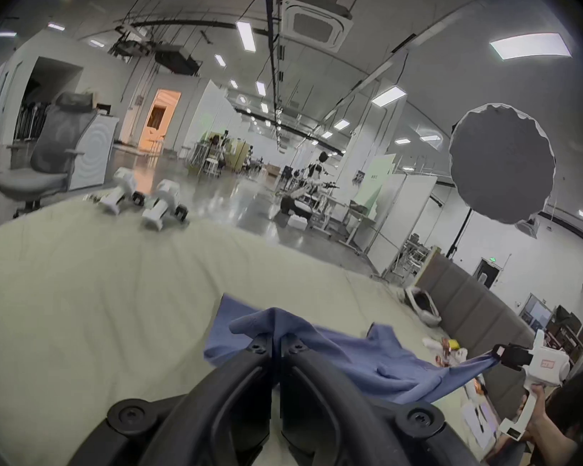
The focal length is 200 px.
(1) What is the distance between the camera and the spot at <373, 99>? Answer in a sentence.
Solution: From the lens, the spot at <373, 99> is about 4.03 m away.
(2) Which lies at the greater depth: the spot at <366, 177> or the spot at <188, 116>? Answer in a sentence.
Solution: Comparing the spot at <188, 116> and the spot at <366, 177>, the more distant object is the spot at <188, 116>.
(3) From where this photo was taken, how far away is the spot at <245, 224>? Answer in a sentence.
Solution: The distance between the camera and the spot at <245, 224> comes out to 2.76 m.
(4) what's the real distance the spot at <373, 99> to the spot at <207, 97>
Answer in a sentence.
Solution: The segment joining the spot at <373, 99> and the spot at <207, 97> has a length of 5.30 m.
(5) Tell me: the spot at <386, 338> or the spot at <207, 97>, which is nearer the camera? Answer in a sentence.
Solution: Between the spot at <386, 338> and the spot at <207, 97>, the one more in the foreground is the spot at <386, 338>.
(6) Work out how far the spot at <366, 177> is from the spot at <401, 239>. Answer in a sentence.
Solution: The straight-line distance between the spot at <366, 177> and the spot at <401, 239> is 2.22 m.
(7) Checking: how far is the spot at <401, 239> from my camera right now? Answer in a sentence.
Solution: From the lens, the spot at <401, 239> is about 2.77 m away.
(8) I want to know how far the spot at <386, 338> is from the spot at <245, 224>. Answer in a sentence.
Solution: The distance separating the spot at <386, 338> and the spot at <245, 224> is roughly 2.44 m.
